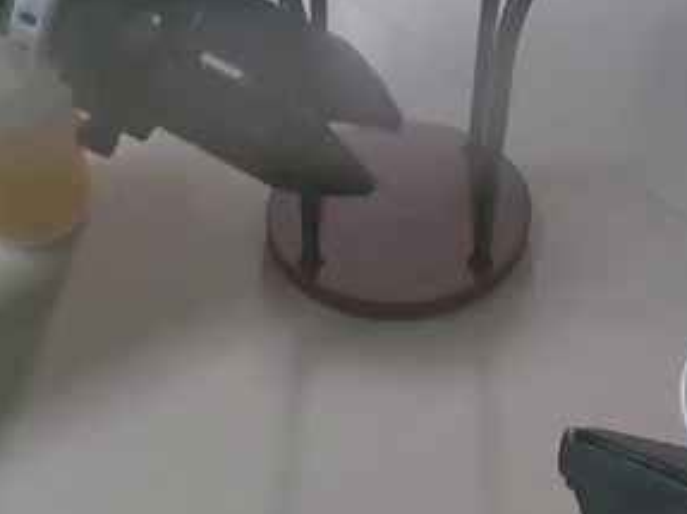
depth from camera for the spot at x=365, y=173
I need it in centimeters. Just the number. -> 32.5
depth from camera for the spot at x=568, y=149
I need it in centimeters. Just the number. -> 43.7
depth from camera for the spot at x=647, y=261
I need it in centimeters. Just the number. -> 39.4
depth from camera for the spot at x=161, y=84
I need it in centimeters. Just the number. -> 28.6
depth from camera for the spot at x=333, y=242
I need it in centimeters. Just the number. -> 38.9
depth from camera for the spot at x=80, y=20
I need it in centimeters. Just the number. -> 27.7
